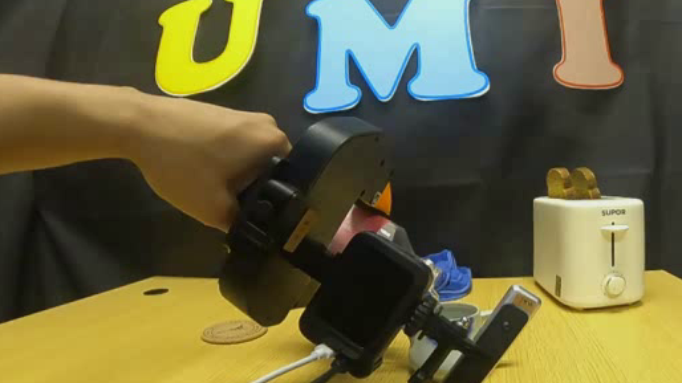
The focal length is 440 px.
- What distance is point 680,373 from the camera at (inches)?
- 9.6 inches
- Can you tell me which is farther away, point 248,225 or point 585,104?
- point 585,104
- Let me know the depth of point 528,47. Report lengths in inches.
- 28.0 inches
